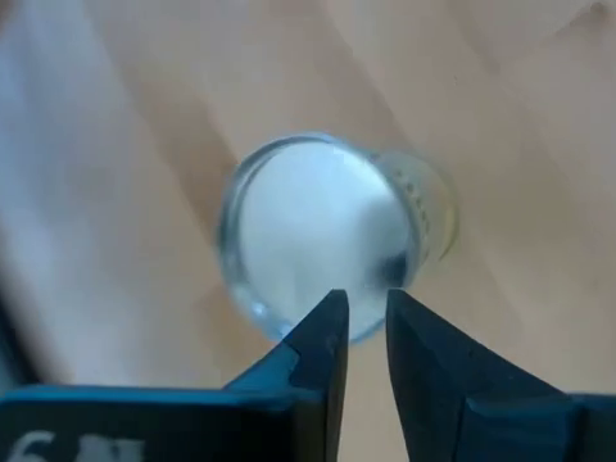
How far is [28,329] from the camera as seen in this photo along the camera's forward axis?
0.389m

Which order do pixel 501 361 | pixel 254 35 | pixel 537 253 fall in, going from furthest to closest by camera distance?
1. pixel 254 35
2. pixel 537 253
3. pixel 501 361

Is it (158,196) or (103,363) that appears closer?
(158,196)

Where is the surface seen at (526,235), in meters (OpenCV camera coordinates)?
(0.101, 0.002, 0.186)

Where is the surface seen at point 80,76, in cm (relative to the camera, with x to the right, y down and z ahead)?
(-16.8, -11.4, 31.3)

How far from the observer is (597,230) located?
0.173m

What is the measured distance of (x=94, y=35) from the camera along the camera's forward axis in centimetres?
30.0

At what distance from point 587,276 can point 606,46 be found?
0.317ft

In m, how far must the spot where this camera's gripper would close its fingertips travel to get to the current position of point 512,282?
0.117

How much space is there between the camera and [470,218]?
0.647 ft

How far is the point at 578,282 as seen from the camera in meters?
0.179

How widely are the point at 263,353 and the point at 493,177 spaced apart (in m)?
0.173

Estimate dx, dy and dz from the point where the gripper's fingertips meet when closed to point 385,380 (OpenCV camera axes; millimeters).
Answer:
(28, 64, 121)

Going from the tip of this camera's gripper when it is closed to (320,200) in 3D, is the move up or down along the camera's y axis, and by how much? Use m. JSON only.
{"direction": "up", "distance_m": 0.030}

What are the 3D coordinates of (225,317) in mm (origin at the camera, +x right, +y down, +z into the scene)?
(-55, 58, 279)

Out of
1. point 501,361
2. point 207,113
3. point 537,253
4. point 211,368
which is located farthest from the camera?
point 211,368

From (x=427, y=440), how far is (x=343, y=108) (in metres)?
0.180

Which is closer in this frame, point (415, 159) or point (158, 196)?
point (415, 159)

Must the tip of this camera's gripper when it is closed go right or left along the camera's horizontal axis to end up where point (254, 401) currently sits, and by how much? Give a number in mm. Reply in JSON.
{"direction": "left", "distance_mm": 20}

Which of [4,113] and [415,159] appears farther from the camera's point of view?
[4,113]

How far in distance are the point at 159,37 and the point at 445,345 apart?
10.83 inches

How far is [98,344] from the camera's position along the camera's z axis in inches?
13.60

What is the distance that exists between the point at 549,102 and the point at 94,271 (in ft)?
1.080

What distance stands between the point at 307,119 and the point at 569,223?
5.52 inches

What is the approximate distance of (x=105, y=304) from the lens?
0.334 metres

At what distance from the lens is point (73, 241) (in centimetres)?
34.2

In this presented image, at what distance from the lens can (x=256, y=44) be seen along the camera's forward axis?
240 mm
